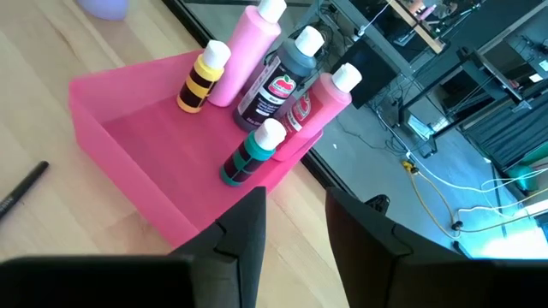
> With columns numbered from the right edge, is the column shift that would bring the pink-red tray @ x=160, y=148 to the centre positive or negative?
negative
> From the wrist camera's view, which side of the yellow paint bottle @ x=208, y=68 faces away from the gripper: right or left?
left
